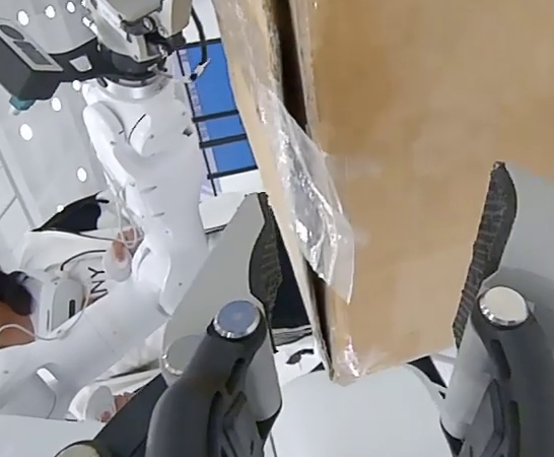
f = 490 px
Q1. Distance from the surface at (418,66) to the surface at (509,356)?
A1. The distance is about 8.9 centimetres.

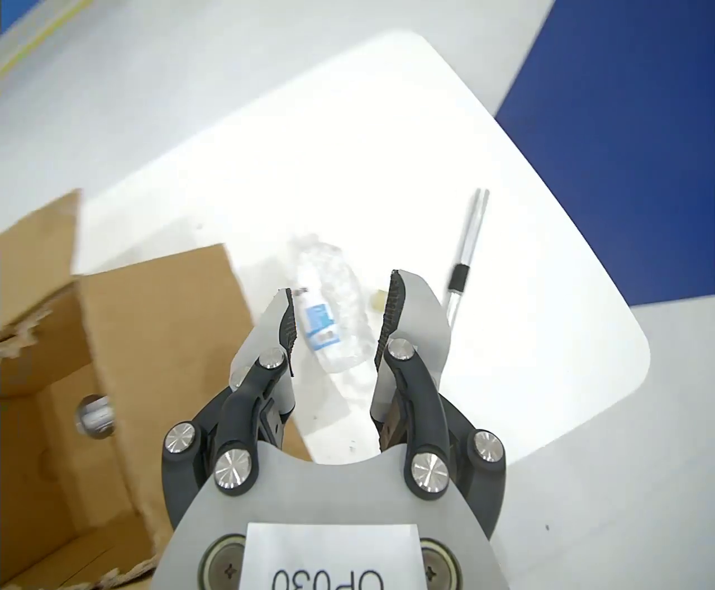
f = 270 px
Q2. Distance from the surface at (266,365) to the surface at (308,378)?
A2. The distance is about 26.3 centimetres.

